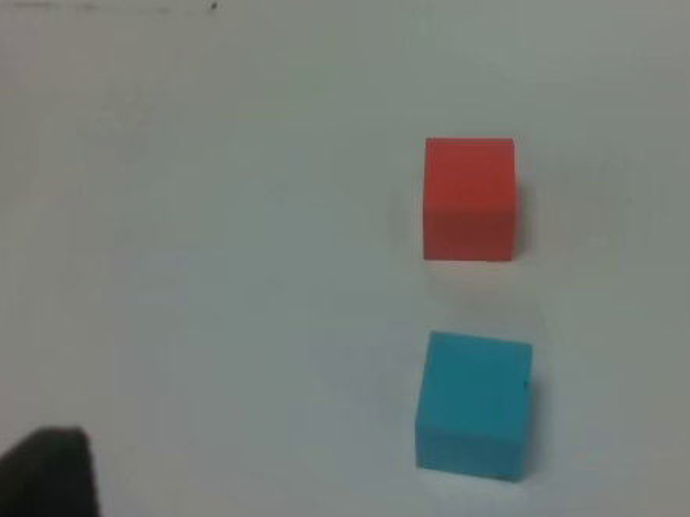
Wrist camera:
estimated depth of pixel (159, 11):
21.0 inches
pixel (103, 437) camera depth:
14.9 inches
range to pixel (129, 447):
14.8 inches
